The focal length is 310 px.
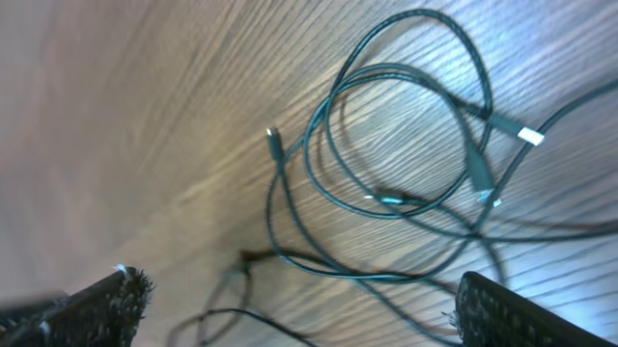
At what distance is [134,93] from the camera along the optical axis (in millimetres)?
428

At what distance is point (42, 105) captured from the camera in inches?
23.31

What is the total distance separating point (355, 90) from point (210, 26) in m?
0.181

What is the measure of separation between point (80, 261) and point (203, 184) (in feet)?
1.458

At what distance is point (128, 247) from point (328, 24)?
0.471 meters

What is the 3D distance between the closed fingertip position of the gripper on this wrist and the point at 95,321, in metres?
0.053

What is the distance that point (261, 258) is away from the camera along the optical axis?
35.8 cm

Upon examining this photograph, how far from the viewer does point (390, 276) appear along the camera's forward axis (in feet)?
0.908

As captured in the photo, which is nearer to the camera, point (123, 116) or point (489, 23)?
point (489, 23)

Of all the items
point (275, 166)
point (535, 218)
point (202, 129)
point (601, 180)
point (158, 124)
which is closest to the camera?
point (601, 180)

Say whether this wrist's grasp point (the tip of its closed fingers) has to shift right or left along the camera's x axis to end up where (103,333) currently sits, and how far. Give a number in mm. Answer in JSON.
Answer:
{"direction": "left", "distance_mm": 48}

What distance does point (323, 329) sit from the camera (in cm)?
33.0

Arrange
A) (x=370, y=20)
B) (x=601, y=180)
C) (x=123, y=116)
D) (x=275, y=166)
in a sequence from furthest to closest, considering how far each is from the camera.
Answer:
(x=123, y=116)
(x=275, y=166)
(x=370, y=20)
(x=601, y=180)

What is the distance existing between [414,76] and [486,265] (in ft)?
0.501

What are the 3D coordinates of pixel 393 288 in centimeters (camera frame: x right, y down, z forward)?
(7.8, 10.4, 27.8)

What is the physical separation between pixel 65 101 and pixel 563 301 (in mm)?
711

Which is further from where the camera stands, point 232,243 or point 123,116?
point 123,116

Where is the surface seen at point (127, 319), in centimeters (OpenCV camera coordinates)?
(-4.7, 3.9, 8.1)

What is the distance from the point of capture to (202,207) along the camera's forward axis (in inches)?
15.55

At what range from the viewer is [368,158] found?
268mm

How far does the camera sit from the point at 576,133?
0.635 feet

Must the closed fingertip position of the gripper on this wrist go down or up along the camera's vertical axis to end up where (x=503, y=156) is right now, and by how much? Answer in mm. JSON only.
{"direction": "up", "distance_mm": 45}

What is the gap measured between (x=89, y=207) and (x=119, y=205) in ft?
0.360

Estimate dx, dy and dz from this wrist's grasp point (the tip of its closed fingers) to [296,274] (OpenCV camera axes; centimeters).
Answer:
(-1.0, 7.5, 23.9)

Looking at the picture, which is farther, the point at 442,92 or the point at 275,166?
the point at 275,166

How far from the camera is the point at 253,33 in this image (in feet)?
1.003

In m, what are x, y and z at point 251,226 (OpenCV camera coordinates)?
(-0.062, 0.062, 0.355)
